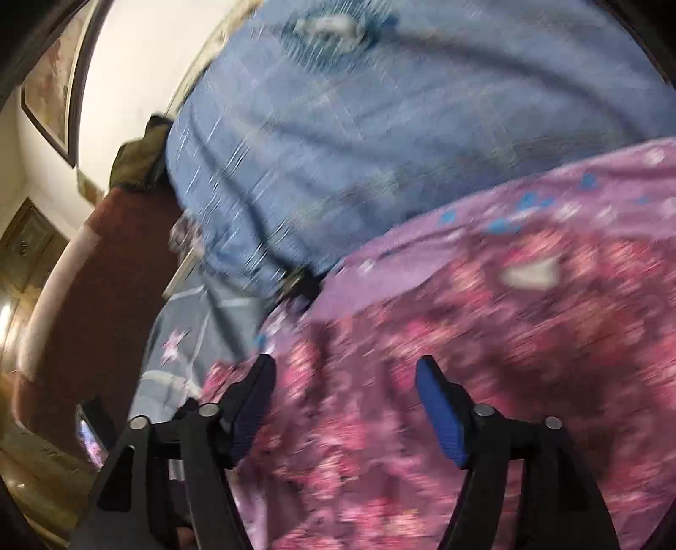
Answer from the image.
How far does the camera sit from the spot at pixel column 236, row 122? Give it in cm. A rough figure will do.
Around 32 cm.
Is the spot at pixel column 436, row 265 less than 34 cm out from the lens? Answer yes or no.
Yes
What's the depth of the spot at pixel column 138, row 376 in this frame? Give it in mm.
It's 489 mm away.
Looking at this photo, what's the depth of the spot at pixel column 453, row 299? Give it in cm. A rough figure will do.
21 cm.
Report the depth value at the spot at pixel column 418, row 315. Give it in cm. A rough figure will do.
23 cm from the camera.
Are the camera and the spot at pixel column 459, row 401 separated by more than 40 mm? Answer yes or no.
Yes
